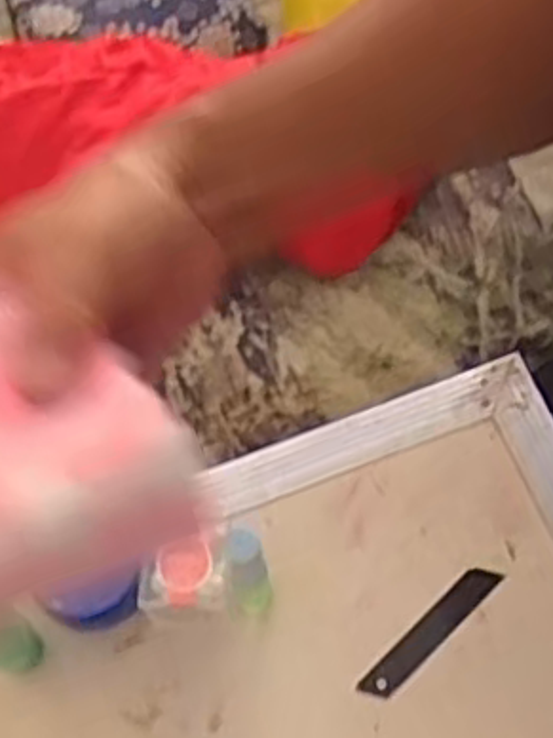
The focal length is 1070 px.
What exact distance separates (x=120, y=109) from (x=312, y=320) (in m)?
0.210

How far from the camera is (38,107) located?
2.605ft

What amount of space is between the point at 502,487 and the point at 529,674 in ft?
0.358

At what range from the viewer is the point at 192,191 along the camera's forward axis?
41.5cm

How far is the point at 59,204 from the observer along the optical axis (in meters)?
0.389

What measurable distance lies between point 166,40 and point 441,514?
1.519ft

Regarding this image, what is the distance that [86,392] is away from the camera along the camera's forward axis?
0.348m

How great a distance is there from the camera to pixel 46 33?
35.10 inches

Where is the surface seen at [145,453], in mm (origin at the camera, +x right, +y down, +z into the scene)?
(-41, 26, 331)

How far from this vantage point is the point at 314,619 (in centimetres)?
59.8

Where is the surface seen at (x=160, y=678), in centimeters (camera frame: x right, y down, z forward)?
(-6.4, 17.1, 58.5)

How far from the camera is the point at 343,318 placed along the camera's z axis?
0.801 m

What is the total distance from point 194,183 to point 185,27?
0.519 m

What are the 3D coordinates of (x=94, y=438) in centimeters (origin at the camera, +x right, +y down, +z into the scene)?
(-5.7, 2.2, 33.4)

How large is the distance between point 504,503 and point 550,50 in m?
0.273

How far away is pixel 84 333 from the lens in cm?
36.1

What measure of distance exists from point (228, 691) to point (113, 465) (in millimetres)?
298

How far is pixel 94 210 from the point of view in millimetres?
381
